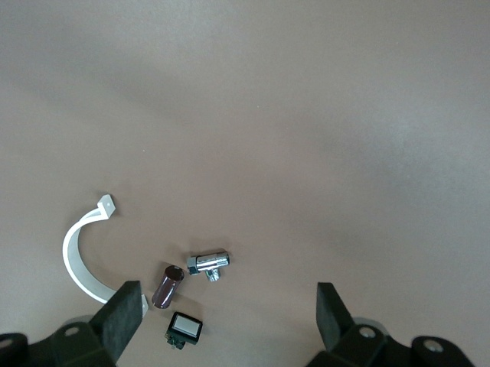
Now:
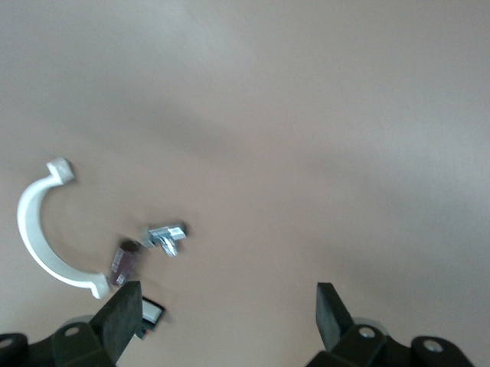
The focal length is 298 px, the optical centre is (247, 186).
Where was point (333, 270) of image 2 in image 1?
[359, 289]
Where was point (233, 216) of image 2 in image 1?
[273, 246]
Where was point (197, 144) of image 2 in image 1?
[244, 184]
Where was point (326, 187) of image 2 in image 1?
[360, 222]
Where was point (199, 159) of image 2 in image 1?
[245, 197]
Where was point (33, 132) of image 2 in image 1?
[75, 169]
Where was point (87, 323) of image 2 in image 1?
on the gripper
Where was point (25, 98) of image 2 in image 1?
[68, 136]
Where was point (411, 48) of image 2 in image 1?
[447, 108]
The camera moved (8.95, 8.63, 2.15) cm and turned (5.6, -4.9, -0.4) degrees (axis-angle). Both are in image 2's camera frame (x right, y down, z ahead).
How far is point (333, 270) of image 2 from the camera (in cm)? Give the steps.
In image 1: (359, 289)
Lens distortion: small
With the camera's turn undone = (359, 289) rotated by (-5.6, 4.9, 0.4) degrees = (394, 329)
Parallax in x = 394 - 333 = 61 px
Pixels from centre = 394 - 247 = 147 px
Depth = (focal length · move right - pixels from centre · move ahead) / parallax = (298 · 8.95 - 147 · 2.15) / 61 = (2667.1 - 316.05) / 61 = 2351.05 / 61 = 38.5 cm
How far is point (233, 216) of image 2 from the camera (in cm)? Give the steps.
In image 1: (273, 246)
Lens distortion: small
With the camera's turn undone = (273, 246) rotated by (-5.6, 4.9, 0.4) degrees = (299, 278)
Parallax in x = 299 - 233 = 66 px
Pixels from centre = 299 - 247 = 52 px
Depth = (focal length · move right - pixels from centre · move ahead) / parallax = (298 · 8.95 - 52 · 2.15) / 66 = (2667.1 - 111.8) / 66 = 2555.3 / 66 = 38.7 cm
